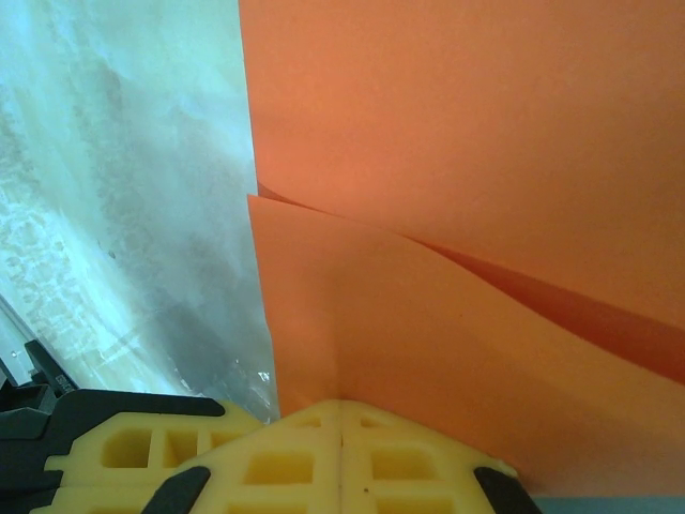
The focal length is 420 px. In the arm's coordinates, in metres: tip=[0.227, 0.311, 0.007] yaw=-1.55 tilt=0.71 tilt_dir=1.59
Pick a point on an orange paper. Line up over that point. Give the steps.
Orange paper: at (379, 321)
Spot straight below the gripper: (348, 418)
Error right in the image ≈ 0.008 m
Error up in the image ≈ 0.031 m
Image right, in the arm's axes = (cos(yaw), sin(yaw)) = (cos(-1.55), sin(-1.55)) = (0.021, -1.000)
Image up, in the arm's axes = (-sin(yaw), cos(yaw)) = (1.000, 0.021)
Move = error right · image right + error up · image up = 0.008 · (0.021, -1.000) + 0.031 · (1.000, 0.021) = (0.031, -0.007) m
Target = tip + move = (0.227, 0.311) + (0.031, -0.007) = (0.258, 0.304) m
Length of the move = √(0.031² + (-0.007)²) = 0.032 m
Lined up before moving (within 0.02 m)? 0.032 ≥ 0.02, so no
